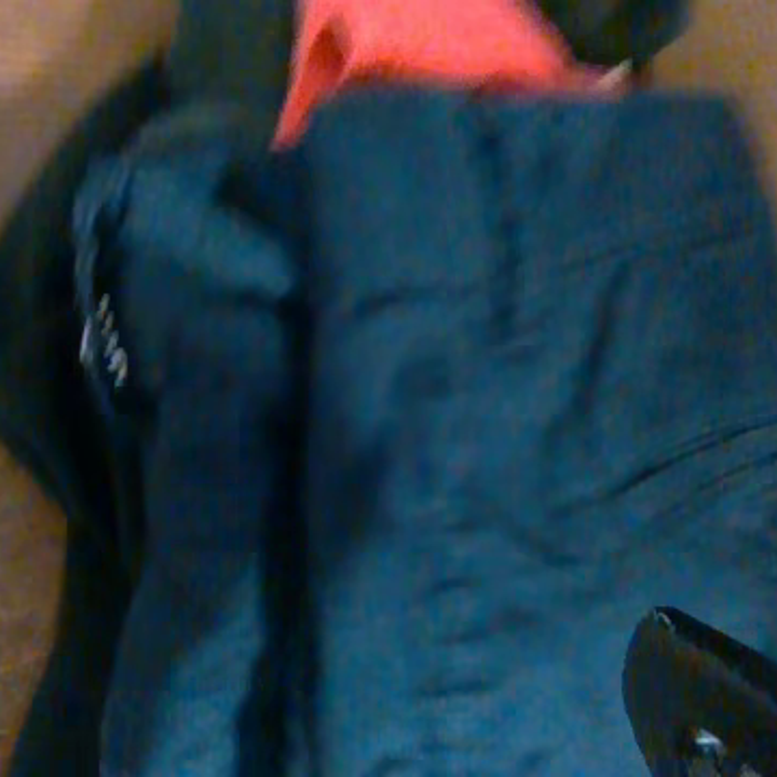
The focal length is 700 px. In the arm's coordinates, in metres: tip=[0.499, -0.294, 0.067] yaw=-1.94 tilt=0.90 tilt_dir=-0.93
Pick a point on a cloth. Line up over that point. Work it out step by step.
Cloth: pixel (527, 471)
Going straight down, the gripper lands at: (195, 633)
Gap right in the image ≈ 0.067 m
Gap up in the image ≈ 0.032 m
Image right, in the arm's axes = (cos(yaw), sin(yaw)) = (cos(-1.94), sin(-1.94)) = (-0.361, -0.933)
Image up, in the arm's axes = (-sin(yaw), cos(yaw)) = (0.933, -0.361)
Move = gap right × image right + gap up × image up = 0.067 × (-0.361, -0.933) + 0.032 × (0.933, -0.361) = (0.006, -0.074) m
New position = tip + move = (0.499, -0.294) + (0.006, -0.074) = (0.505, -0.368) m
Length of the move = √(0.006² + (-0.074)²) = 0.074 m
Lined up before moving (within 0.02 m)? 0.074 ≥ 0.02, so no
